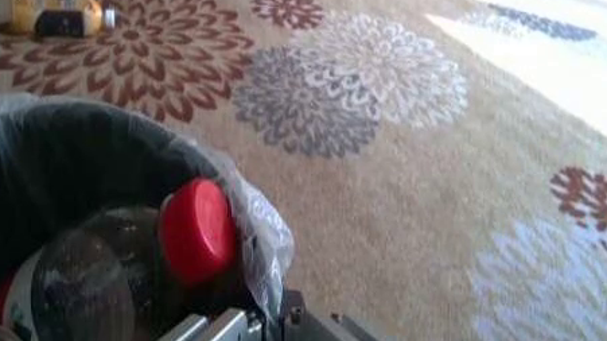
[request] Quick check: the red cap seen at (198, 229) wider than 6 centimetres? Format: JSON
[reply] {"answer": false}
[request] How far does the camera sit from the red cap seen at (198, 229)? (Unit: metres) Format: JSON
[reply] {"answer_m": 0.162}
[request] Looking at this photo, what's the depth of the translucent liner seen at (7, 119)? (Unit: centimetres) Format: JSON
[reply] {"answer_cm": 21.7}
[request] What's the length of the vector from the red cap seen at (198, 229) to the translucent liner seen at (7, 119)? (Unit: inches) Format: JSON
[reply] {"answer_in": 4.7}
